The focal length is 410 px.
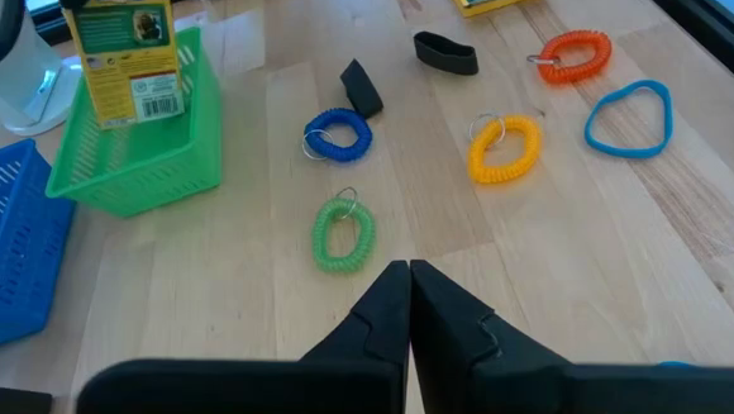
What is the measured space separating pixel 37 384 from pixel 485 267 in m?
0.298

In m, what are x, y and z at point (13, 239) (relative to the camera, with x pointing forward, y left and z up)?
(0.275, 0.240, -0.022)

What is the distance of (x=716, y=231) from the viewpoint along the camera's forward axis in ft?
0.716

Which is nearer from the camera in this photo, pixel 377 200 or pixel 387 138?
pixel 377 200

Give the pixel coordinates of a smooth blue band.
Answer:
[629, 117]

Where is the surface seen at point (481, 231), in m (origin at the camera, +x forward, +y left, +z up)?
(0.251, -0.070, -0.015)

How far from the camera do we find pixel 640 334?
0.200 metres

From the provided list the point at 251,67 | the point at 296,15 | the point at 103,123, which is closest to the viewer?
the point at 103,123

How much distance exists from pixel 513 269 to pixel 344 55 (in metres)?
0.251

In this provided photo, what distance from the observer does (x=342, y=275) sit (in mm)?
257

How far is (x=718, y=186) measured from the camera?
0.231 m

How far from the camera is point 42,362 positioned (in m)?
0.275

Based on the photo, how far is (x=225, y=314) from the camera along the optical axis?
26.2 cm

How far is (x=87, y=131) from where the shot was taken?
33.6 cm

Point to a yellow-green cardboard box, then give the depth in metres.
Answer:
(125,42), 0.297 metres

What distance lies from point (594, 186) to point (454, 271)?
101mm

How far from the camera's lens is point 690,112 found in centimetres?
26.1

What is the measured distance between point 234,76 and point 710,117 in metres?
0.384
